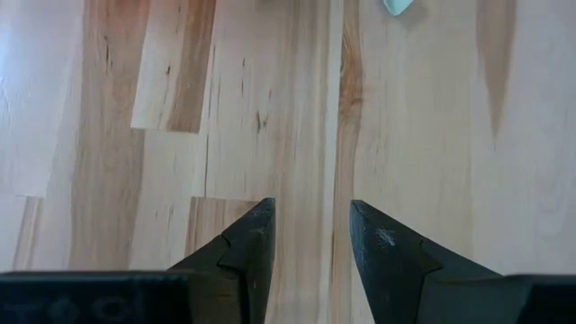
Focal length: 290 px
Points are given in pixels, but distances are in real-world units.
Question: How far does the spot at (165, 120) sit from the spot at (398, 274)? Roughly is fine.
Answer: 163 millimetres

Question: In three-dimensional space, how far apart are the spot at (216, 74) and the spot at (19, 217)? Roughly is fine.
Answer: 146 millimetres

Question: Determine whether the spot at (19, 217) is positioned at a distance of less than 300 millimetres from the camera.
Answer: yes

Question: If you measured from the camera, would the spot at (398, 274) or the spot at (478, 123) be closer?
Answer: the spot at (398, 274)

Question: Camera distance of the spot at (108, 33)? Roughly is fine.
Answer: 190 millimetres

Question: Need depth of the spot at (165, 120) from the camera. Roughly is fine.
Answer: 183 millimetres

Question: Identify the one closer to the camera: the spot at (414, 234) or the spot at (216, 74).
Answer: the spot at (414, 234)

